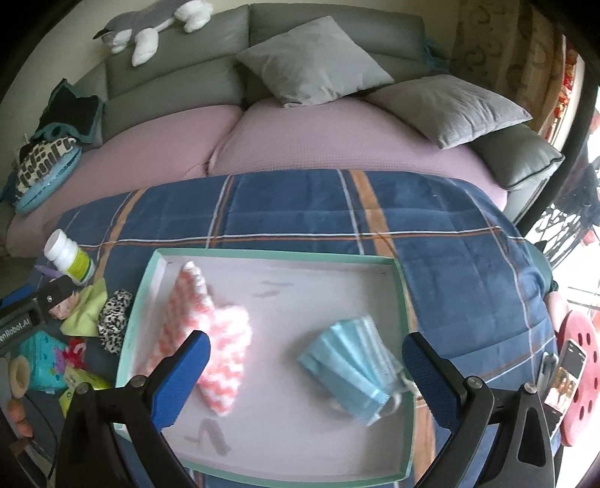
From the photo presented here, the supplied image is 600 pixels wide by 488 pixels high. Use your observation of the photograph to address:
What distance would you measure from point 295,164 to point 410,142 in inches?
11.48

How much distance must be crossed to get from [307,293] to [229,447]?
7.29 inches

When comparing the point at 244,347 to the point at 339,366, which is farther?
the point at 244,347

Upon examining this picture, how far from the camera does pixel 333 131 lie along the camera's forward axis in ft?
1.53

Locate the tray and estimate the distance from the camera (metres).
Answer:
(275,255), 0.255 metres

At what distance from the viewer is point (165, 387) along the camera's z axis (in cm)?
6.3

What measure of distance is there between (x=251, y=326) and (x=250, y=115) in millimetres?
636

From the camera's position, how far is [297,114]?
0.53 meters

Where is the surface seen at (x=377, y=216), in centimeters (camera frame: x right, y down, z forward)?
(10.5, -6.8, 31.4)

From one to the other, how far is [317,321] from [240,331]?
0.08 m

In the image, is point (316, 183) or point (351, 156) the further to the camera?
point (351, 156)

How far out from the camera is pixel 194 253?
0.831ft

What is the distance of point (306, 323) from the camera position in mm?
232

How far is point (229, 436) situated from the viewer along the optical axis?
6.58 inches

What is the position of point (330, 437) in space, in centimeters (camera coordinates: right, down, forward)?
(2.4, 15.9, 16.8)

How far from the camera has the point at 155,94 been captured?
608 mm

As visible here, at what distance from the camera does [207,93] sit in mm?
665

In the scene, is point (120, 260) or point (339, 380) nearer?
point (339, 380)
